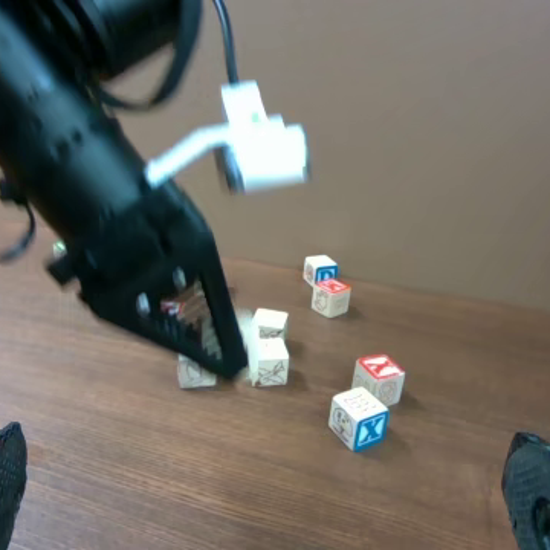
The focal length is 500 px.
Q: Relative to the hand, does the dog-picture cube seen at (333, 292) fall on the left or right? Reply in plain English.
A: From the hand's current position, the dog-picture cube seen at (333, 292) is to the right.
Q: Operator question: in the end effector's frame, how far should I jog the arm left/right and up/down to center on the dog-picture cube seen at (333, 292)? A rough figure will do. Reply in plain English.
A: To line the gripper up with the dog-picture cube seen at (333, 292) in its own frame, it should move 7cm to the right and 17cm down.
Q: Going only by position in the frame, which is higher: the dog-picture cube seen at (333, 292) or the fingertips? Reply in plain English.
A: In the frame, the dog-picture cube seen at (333, 292) appears higher than the fingertips.
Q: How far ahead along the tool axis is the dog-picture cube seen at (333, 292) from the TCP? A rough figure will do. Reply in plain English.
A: Ignoring sideways offset, the dog-picture cube seen at (333, 292) is ahead of the fingertips along the approach axis by 40cm.
